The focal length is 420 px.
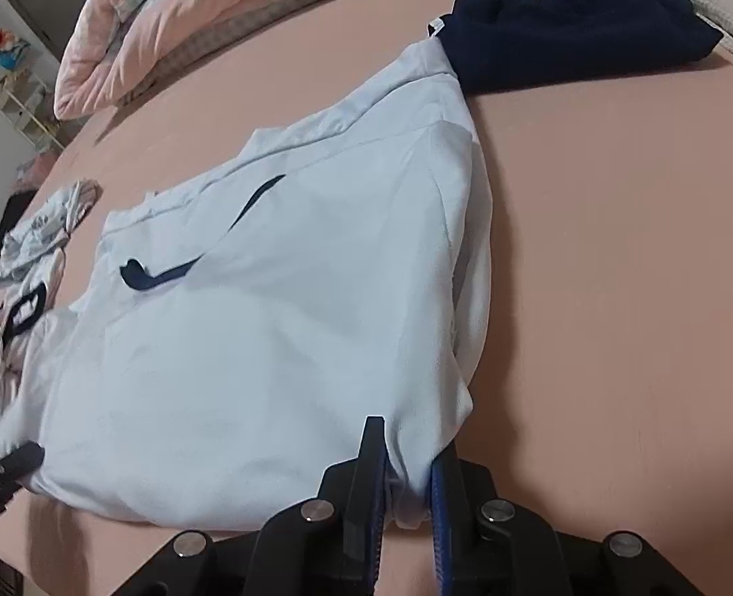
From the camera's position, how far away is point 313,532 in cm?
6.6

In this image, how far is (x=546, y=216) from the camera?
0.179m

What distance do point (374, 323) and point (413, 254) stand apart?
3.0 cm

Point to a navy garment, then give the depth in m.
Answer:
(574,29), 0.208 m

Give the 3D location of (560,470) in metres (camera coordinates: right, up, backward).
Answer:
(0.066, -0.059, -0.124)

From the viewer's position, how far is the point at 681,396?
11.5 cm

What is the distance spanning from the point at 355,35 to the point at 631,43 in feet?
1.018

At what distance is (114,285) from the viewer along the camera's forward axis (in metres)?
0.298

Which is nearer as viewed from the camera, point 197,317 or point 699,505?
point 699,505

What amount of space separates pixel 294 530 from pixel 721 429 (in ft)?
0.465

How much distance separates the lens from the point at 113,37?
2.090ft

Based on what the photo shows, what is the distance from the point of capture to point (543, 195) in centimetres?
18.5

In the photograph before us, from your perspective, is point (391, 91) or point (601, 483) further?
point (391, 91)

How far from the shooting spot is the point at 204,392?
0.180 metres

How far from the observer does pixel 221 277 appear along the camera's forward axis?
0.216 m

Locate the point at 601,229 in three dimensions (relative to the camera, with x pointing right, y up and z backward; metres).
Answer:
(0.103, 0.032, -0.162)

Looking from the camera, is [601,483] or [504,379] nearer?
[601,483]

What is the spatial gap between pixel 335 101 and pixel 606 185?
0.237 metres
